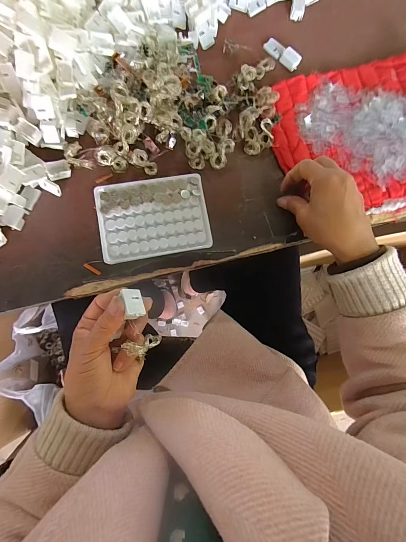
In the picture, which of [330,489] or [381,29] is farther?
[381,29]

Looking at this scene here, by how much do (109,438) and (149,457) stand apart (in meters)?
0.048

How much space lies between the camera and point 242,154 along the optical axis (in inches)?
15.06

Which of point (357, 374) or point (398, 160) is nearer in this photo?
point (357, 374)

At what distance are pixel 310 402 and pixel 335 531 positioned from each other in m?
0.232

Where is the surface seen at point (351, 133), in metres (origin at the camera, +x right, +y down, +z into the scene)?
(0.205, -0.189, 0.392)

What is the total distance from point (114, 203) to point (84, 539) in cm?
30.3

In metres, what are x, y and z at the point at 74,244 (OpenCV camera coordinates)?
(-0.158, -0.033, 0.349)

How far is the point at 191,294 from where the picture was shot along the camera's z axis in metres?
0.862

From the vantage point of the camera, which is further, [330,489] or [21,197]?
[21,197]

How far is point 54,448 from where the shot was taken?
0.257m

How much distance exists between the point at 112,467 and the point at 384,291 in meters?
0.297

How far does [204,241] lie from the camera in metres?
0.351

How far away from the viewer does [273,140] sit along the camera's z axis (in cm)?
38.0

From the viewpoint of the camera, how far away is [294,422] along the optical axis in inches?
8.98

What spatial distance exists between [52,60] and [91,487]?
1.402 ft

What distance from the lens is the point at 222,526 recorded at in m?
0.168

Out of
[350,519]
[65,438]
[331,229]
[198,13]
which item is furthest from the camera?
[198,13]

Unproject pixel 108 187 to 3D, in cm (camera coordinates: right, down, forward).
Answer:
(-11.4, -10.0, 34.2)

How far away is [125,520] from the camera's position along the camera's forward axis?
0.621ft

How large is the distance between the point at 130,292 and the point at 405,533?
0.244 m

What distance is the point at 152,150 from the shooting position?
1.203 feet

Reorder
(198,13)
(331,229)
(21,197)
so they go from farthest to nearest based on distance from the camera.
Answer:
(198,13) > (21,197) > (331,229)
